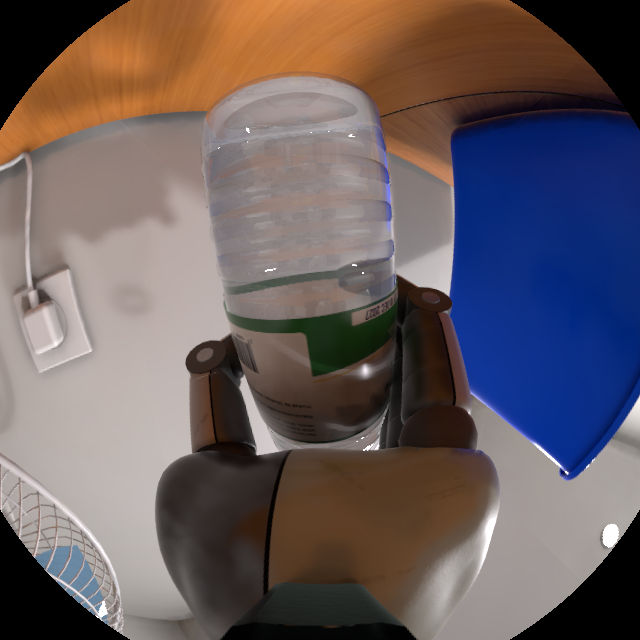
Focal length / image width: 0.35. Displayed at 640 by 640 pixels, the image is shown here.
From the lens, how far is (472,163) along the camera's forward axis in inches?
6.07

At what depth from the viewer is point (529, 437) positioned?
0.14 m

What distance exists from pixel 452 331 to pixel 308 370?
45mm

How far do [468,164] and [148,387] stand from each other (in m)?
0.42

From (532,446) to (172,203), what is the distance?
2725mm

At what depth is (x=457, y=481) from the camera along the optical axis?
25 millimetres

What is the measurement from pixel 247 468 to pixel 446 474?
0.04 m

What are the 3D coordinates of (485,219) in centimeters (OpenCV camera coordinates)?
(16.7, -10.1, 16.7)

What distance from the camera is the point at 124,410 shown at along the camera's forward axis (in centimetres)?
16.8

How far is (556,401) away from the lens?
0.374 ft

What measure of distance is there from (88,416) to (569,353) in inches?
18.94

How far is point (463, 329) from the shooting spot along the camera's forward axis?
228 millimetres

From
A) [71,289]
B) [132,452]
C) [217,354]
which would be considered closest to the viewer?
[217,354]

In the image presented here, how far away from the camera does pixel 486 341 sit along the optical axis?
0.20 meters

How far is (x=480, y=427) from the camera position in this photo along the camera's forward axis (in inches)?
64.30

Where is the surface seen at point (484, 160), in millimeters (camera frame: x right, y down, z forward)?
(164, -159, 140)

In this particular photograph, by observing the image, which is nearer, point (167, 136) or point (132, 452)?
point (167, 136)

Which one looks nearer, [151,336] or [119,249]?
[119,249]

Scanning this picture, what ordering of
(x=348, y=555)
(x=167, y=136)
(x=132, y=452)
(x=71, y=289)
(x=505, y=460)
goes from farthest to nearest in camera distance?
1. (x=505, y=460)
2. (x=132, y=452)
3. (x=167, y=136)
4. (x=71, y=289)
5. (x=348, y=555)

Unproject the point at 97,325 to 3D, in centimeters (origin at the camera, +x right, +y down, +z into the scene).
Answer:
(-21.5, 0.5, 14.0)

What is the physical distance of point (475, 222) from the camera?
0.18 metres

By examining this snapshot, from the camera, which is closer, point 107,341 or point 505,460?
point 107,341

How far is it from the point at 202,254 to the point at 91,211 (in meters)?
0.13
